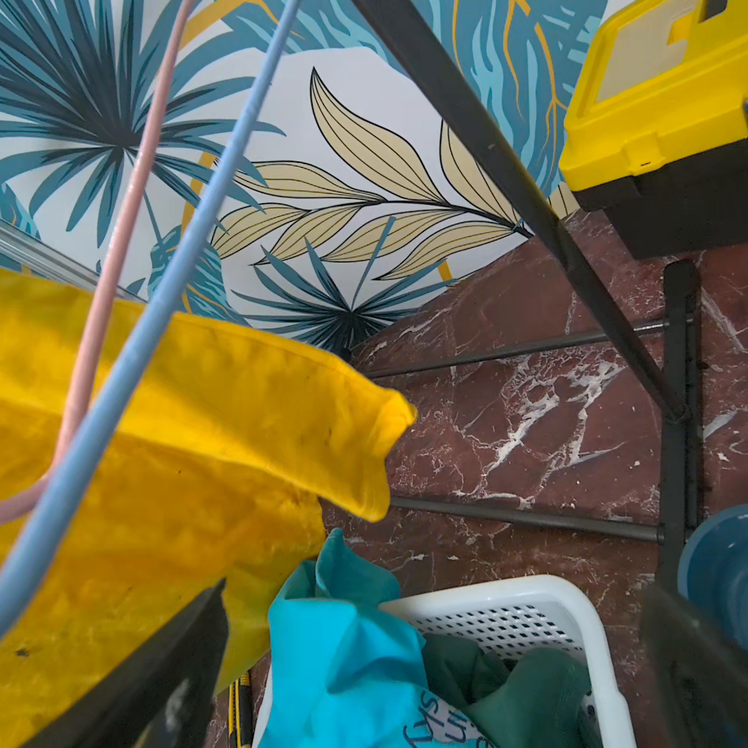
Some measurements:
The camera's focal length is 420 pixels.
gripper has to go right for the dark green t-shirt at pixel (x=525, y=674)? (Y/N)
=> Y
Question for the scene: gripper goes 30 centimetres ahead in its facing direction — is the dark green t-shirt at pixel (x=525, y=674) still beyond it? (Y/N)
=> N
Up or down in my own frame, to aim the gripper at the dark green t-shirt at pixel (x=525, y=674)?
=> down
